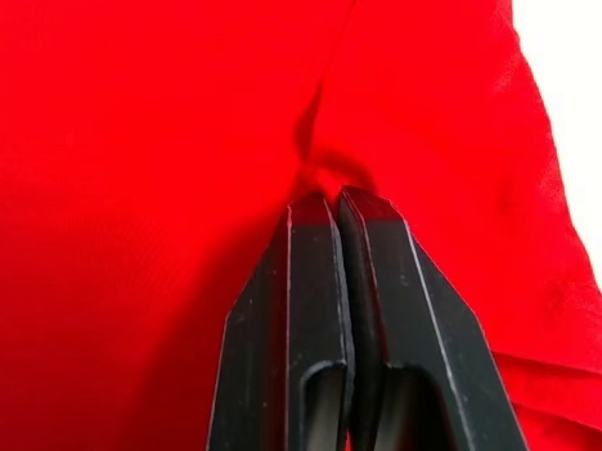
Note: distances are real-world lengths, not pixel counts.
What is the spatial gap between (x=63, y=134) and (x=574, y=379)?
103mm

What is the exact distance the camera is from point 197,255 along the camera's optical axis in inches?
3.67

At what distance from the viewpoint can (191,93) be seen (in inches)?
3.83

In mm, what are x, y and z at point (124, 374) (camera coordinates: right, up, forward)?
(-30, -25, 88)

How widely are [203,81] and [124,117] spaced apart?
1.7 cm

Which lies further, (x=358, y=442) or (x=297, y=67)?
(x=297, y=67)

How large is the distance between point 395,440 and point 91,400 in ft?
0.173

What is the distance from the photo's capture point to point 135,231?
9.2cm

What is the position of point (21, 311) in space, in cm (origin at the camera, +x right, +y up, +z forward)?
(-4.9, -1.5, 8.9)

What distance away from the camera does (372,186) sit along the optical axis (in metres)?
0.096

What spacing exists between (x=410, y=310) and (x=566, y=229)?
0.197ft

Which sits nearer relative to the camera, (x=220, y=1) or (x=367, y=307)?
(x=367, y=307)

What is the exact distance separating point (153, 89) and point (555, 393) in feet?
0.306

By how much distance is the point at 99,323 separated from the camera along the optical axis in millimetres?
88

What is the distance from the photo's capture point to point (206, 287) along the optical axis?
92mm

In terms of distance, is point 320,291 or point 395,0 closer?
point 320,291

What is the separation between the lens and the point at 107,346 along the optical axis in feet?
0.289

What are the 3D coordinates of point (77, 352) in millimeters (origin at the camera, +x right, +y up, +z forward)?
(-38, -22, 88)

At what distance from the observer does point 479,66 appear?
10.5 centimetres

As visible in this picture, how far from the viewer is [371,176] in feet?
0.316

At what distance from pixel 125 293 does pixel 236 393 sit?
0.133 ft
